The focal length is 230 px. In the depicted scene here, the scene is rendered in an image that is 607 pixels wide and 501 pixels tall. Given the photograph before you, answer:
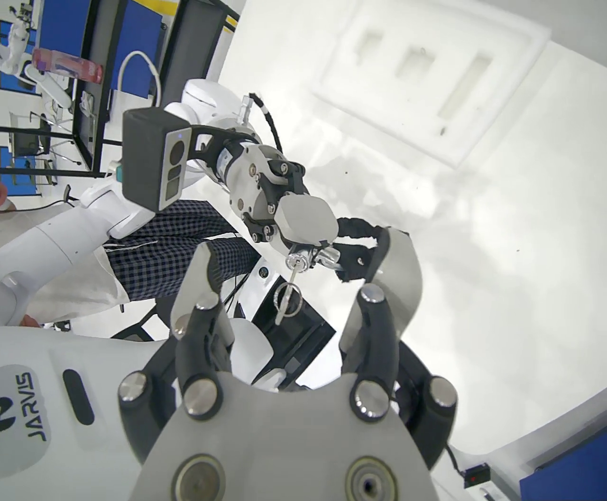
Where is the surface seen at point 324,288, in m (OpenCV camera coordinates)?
(0.060, 0.116, 0.517)

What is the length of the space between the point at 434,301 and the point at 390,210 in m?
0.184

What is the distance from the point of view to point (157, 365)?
0.238 feet

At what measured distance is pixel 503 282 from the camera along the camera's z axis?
337 millimetres

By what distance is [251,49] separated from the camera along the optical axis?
1.765 feet

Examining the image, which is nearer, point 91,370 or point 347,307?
point 91,370

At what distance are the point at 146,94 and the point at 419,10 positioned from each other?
6.391 feet

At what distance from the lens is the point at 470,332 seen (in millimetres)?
369

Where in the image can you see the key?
(289,284)

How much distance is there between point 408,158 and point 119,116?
8.858 feet

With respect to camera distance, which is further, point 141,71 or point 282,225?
point 141,71

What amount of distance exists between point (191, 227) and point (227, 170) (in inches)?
29.40

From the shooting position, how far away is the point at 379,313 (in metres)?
0.082

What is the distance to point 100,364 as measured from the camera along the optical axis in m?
0.275

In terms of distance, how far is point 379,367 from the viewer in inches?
2.53

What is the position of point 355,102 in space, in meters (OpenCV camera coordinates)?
(0.101, -0.238, 0.392)

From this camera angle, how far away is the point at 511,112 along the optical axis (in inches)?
12.07

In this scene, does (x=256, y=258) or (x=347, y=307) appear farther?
(x=256, y=258)
